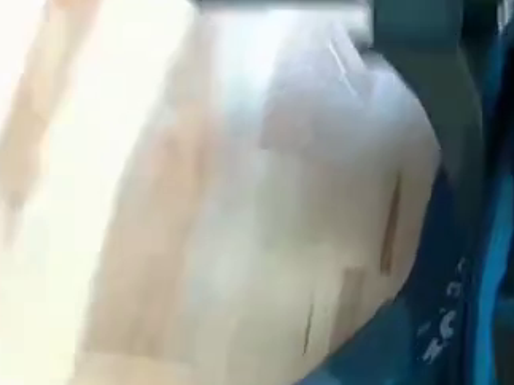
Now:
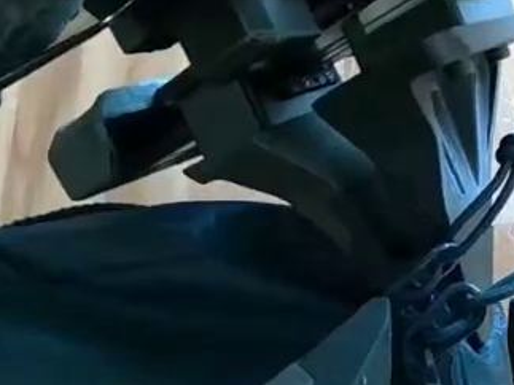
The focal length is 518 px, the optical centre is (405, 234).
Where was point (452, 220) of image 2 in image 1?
moved
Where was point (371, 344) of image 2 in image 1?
on the gripper
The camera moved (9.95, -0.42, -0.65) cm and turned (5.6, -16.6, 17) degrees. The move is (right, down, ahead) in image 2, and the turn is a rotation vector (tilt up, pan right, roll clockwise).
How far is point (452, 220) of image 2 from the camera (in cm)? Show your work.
Same point in image 1: it moved, so can't triangulate
Estimated depth ≈ 11.4 cm
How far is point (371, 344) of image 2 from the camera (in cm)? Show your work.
Same point in image 1: it moves with the camera, so can't triangulate
Estimated depth ≈ 8.1 cm
